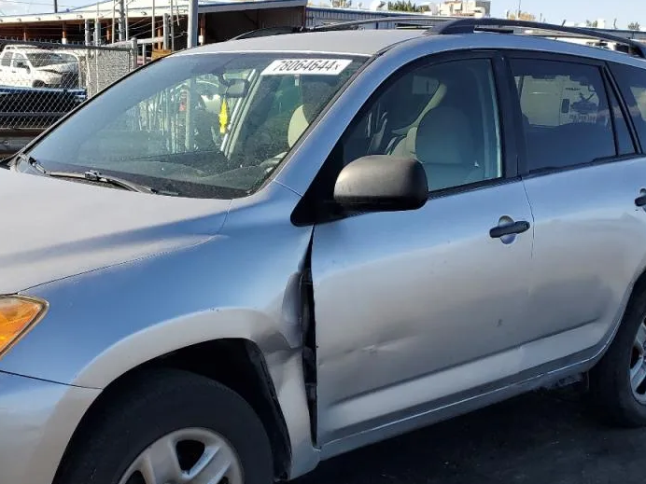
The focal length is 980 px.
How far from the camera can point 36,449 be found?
8.16 feet

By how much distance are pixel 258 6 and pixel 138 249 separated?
26.0 m

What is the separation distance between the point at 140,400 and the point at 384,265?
107cm

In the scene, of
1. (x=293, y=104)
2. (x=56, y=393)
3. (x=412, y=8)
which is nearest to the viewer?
(x=56, y=393)

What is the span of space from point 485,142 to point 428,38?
47 centimetres

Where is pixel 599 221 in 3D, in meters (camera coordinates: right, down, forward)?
(1.21, -0.08, 4.42)

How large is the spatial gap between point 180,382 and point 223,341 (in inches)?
9.8

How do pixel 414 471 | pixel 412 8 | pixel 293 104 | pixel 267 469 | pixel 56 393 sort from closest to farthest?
pixel 56 393 → pixel 267 469 → pixel 293 104 → pixel 414 471 → pixel 412 8

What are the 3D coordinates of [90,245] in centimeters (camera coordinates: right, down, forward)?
(-69, 1, 284)

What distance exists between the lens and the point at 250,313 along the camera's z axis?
300cm

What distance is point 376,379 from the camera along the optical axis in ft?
11.3

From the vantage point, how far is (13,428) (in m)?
2.45

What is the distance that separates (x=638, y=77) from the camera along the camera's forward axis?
5091 millimetres

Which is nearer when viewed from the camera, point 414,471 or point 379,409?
point 379,409

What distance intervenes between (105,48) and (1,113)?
3047 mm

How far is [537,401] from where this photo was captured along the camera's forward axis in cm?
540

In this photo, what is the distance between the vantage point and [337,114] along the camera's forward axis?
3504 mm

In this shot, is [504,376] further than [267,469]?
Yes

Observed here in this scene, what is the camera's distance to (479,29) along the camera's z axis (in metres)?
4.33

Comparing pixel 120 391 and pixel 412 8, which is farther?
pixel 412 8

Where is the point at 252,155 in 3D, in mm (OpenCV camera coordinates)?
(-253, -308, 3501)

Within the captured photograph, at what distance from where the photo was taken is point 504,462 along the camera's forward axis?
449cm

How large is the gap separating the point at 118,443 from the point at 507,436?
2.65 m
